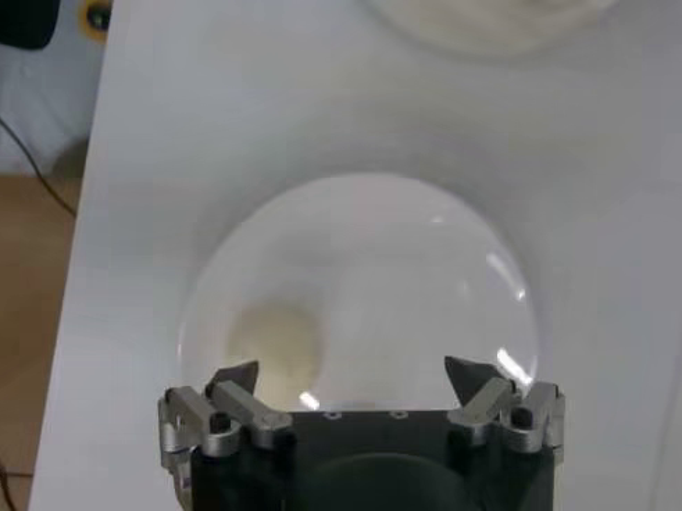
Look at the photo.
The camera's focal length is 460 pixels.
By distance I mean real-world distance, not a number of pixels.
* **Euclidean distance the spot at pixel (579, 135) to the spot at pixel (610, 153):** 3.8 cm.
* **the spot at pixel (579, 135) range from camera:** 44.9 cm.
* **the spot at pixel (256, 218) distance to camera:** 38.2 cm.
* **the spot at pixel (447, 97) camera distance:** 42.3 cm.
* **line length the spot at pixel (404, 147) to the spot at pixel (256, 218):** 14.8 cm.
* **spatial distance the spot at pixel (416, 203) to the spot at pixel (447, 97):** 10.3 cm.
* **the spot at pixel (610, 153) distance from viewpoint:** 45.6 cm.
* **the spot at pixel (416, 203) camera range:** 41.3 cm.
